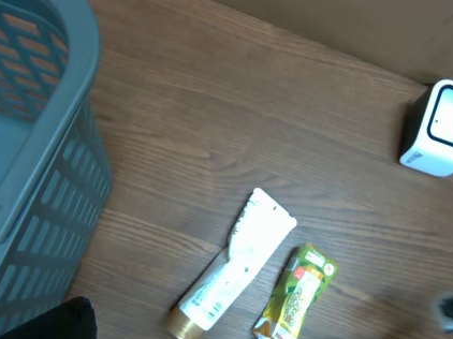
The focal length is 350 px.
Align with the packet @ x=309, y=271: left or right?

Right.

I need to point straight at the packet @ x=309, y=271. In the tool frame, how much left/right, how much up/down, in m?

Right: 0.047 m, down: 0.210 m.

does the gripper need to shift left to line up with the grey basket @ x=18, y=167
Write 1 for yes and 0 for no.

1

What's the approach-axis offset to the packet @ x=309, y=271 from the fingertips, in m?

0.282 m.

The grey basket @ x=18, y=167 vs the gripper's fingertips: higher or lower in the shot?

Higher.

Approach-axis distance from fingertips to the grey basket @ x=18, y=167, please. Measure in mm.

106 mm.

